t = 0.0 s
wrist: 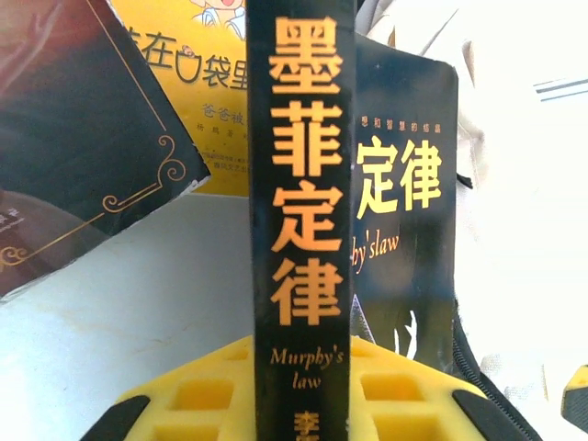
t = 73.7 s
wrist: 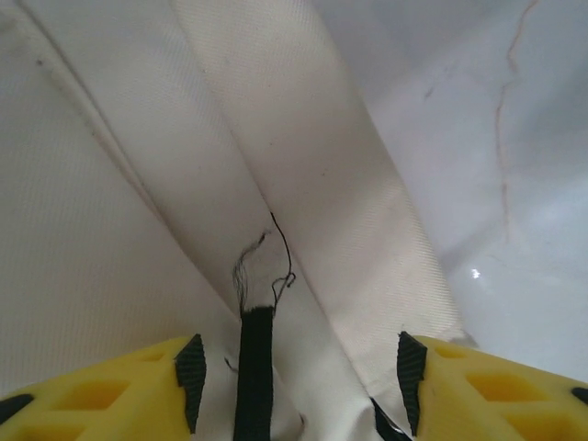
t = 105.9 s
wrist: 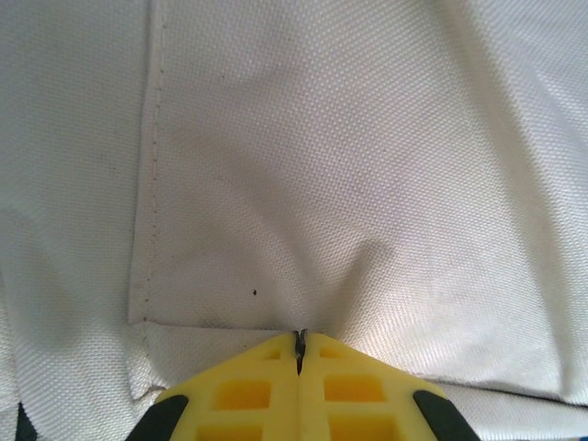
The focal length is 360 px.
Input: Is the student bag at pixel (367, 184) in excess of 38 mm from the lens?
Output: yep
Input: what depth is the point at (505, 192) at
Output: 93 mm
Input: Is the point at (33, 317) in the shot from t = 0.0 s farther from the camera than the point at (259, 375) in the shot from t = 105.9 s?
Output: yep
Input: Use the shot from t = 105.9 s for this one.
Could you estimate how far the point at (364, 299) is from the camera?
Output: 94 mm
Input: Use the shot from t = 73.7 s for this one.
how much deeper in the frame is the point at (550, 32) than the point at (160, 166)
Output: 56 mm
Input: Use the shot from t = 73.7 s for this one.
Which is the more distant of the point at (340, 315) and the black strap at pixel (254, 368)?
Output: the point at (340, 315)
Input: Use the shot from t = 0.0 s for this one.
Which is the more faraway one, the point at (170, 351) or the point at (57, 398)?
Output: the point at (170, 351)
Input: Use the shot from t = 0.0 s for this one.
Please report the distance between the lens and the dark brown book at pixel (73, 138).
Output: 120 mm
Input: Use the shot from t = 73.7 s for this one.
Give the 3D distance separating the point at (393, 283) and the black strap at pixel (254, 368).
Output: 58 mm
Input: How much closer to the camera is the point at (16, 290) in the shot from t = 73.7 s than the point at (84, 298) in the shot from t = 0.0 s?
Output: 55 mm
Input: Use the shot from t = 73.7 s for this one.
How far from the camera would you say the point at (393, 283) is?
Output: 132 mm
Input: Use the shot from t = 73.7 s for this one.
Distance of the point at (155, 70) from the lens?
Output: 107 mm
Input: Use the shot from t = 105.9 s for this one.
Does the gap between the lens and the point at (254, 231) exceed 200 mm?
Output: nope
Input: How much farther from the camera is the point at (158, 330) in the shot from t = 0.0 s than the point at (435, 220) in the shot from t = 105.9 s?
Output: 73 mm
